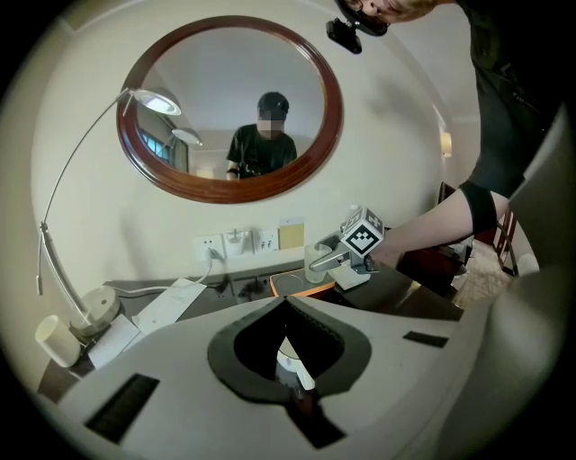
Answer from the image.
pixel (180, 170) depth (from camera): 31.7 cm
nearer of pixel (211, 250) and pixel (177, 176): Pixel (177, 176)
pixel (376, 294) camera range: 33.3 cm
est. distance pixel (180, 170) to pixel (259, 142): 24.7 cm
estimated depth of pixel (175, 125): 28.0 cm
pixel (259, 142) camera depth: 37.3 cm
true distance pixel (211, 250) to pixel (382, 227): 47.8 cm
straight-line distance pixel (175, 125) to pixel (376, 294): 77.7 cm
